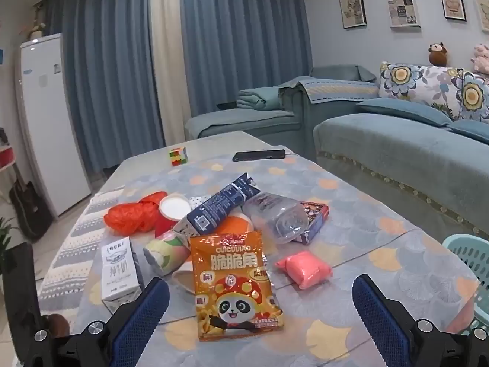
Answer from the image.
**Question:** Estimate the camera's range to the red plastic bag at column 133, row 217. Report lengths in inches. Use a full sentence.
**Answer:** The camera sees the red plastic bag at column 133, row 217 at a depth of 14.9in.

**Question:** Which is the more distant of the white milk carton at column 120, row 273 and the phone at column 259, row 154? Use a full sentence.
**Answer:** Of the pair the white milk carton at column 120, row 273 and the phone at column 259, row 154, the one farther out is the phone.

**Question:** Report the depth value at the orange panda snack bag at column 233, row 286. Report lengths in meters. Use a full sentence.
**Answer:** From where the picture was taken, the orange panda snack bag at column 233, row 286 is about 0.222m away.

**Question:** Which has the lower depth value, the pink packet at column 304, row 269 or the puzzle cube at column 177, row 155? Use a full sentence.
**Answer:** Looking at the pink packet at column 304, row 269 and the puzzle cube at column 177, row 155, the camera sits closer to the pink packet.

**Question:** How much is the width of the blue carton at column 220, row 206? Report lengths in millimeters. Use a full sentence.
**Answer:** The physical width of the blue carton at column 220, row 206 comes out to 33mm.

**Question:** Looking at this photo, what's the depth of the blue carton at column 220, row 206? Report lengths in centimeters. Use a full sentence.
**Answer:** The z-distance from the camera to the blue carton at column 220, row 206 is 28.8cm.

